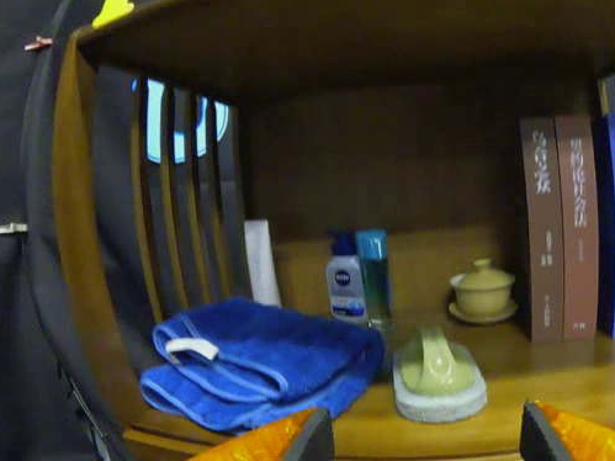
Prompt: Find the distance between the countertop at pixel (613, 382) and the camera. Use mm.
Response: 239 mm

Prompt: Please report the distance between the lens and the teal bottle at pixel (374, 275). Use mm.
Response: 490 mm

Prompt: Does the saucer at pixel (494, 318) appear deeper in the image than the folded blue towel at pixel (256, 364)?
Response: yes

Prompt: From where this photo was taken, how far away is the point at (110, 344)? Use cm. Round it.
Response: 30 cm

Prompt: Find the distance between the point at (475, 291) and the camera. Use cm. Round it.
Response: 43 cm

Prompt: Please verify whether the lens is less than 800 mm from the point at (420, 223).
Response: yes

